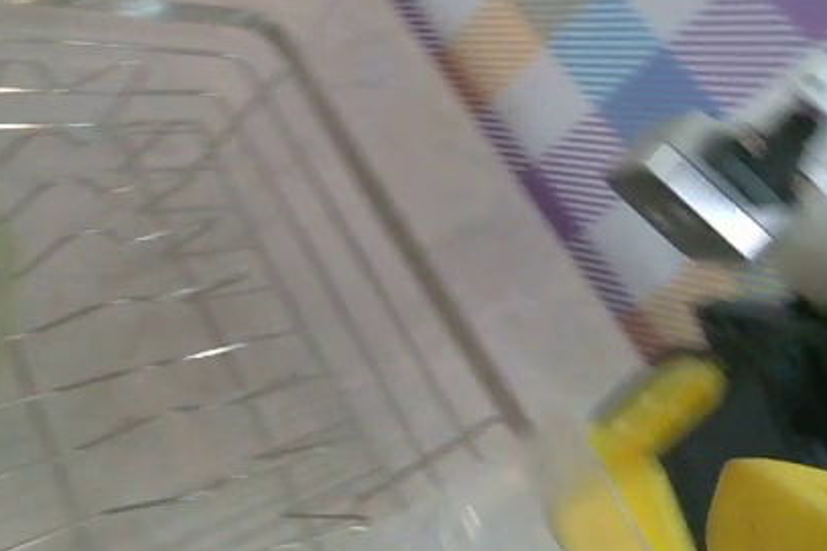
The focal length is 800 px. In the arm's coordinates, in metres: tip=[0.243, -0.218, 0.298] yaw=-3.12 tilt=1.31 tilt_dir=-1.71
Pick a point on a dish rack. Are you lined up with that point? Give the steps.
Dish rack: at (246, 377)
Going straight down, the gripper lands: below the picture
Error right in the picture ≈ 0.127 m
Error up in the picture ≈ 0.223 m
Picture right, in the arm's axes = (cos(yaw), sin(yaw)) = (cos(-3.12), sin(-3.12)) = (-1.000, -0.022)
Picture up, in the arm's axes = (-sin(yaw), cos(yaw)) = (0.022, -1.000)
Move = error right × picture right + error up × picture up = 0.127 × (-1.000, -0.022) + 0.223 × (0.022, -1.000) = (-0.122, -0.226) m
Goal = tip + move = (0.243, -0.218) + (-0.122, -0.226) = (0.121, -0.444) m
Distance to move = √((-0.122)² + (-0.226)²) = 0.257 m
Lined up (within 0.02 m)? 0.257 ≥ 0.02, so no
